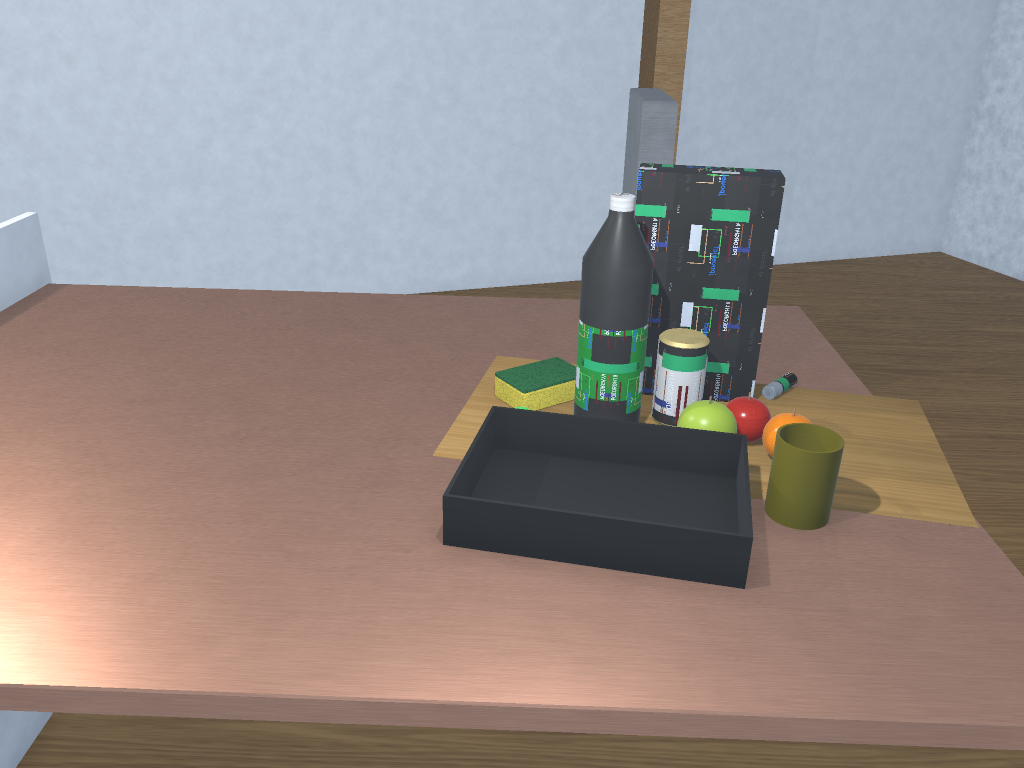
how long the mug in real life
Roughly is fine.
12 cm
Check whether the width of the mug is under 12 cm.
Yep
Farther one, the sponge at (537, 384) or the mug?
The sponge
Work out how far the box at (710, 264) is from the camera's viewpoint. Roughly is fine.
117 cm
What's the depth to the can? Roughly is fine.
113 cm
